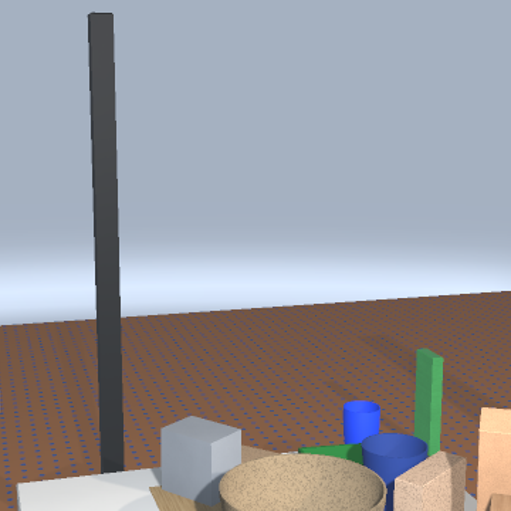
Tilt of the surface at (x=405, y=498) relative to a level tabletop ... 90°
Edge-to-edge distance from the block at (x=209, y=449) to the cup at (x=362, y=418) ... 18.0 centimeters
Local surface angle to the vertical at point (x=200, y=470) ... 0°
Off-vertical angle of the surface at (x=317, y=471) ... 15°
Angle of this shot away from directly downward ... 80°
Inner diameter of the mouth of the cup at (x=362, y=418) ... 4.8 centimeters
